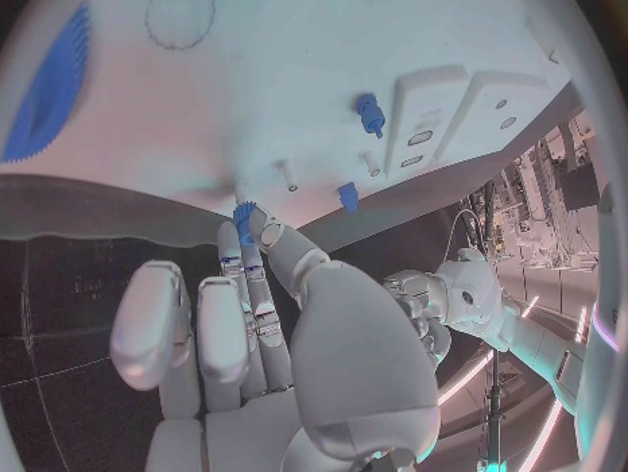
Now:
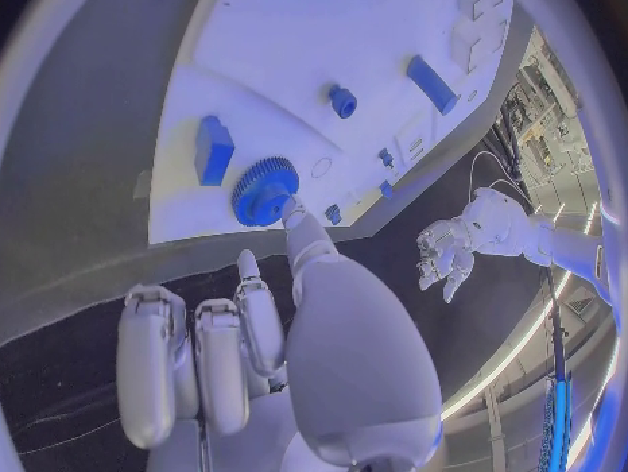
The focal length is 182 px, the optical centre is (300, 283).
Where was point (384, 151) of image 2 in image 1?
[371, 100]
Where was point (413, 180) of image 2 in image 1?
[381, 207]
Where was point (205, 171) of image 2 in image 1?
moved
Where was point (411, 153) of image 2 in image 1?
[407, 150]
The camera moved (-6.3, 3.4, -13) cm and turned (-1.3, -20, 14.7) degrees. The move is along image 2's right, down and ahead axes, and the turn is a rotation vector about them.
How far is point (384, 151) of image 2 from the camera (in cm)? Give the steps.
Match in image 1: (371, 100)
Lens distortion: too large to triangulate
Depth by eye ≈ 19.5 cm
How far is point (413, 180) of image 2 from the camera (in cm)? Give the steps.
Match in image 1: (381, 207)
Lens distortion: too large to triangulate
Depth by eye ≈ 38.3 cm
